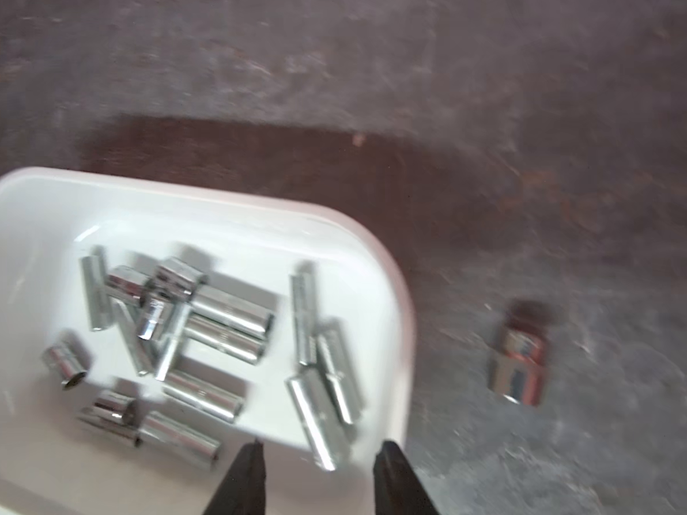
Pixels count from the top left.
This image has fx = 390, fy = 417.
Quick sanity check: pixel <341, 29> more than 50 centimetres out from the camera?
No.
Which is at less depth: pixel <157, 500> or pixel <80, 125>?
Pixel <157, 500>.
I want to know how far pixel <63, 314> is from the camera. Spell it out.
Twenty-six centimetres.
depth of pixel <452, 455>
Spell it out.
Twenty-one centimetres.
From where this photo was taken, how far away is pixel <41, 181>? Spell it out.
Twenty centimetres.
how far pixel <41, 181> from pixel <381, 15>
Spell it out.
Twenty-one centimetres.
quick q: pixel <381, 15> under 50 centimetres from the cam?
Yes.
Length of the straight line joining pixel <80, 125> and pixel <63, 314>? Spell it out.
Thirteen centimetres.
